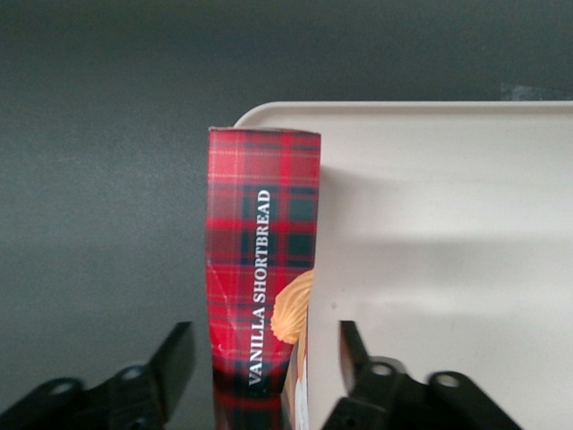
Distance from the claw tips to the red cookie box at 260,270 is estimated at 0.05 m.
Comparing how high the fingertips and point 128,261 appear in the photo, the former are lower.
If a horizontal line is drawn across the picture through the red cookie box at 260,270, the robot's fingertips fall below it.
